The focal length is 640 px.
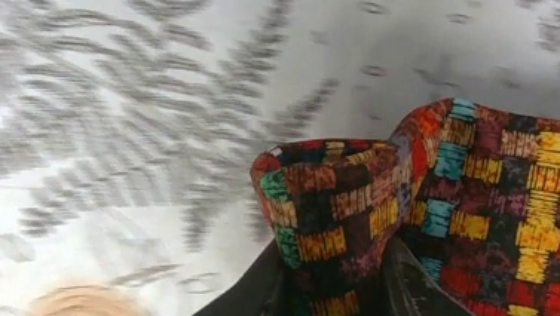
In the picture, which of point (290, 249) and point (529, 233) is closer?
point (290, 249)

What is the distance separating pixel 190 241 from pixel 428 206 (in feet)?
0.223

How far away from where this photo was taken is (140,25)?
163 millimetres

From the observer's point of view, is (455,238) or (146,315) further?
(146,315)

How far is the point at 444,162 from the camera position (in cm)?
14.7

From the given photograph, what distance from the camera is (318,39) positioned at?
16.0cm

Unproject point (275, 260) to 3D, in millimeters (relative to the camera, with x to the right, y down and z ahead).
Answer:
(0, 19, 122)

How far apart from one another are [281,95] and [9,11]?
70 millimetres

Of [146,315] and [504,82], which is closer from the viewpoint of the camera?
[504,82]

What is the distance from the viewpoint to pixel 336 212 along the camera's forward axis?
0.117 meters

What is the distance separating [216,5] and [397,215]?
0.229 feet

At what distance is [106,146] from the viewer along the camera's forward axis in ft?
0.570

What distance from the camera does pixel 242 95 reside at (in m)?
0.166

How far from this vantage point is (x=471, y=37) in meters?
0.156

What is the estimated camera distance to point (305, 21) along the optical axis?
15.9cm

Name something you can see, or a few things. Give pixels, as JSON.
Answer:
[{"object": "red-patterned tie", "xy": [538, 209]}]

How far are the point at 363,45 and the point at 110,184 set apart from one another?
7.7 cm

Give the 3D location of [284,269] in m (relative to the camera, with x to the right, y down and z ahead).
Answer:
(0.001, 0.021, 0.119)
